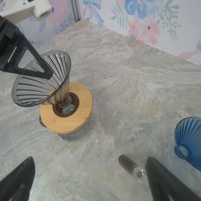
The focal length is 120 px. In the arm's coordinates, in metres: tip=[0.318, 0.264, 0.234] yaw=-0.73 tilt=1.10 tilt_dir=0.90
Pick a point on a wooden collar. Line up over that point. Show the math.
Wooden collar: at (69, 118)
Where the gripper would land: (100, 179)
Gap right in the picture ≈ -0.054 m
Gap up in the picture ≈ 0.094 m
Picture right, in the arm's axes = (cos(yaw), sin(yaw)) = (cos(-0.73), sin(-0.73)) = (0.745, -0.667)
Picture up, in the arm's axes = (-sin(yaw), cos(yaw)) = (0.667, 0.745)
Move = gap right × picture right + gap up × picture up = -0.054 × (0.745, -0.667) + 0.094 × (0.667, 0.745) = (0.022, 0.106) m
Goal = tip + move = (0.318, 0.264) + (0.022, 0.106) = (0.340, 0.370) m
Distance to move = √(0.022² + 0.106²) = 0.108 m
Already lined up (within 0.02 m)? 0.108 ≥ 0.02, so no
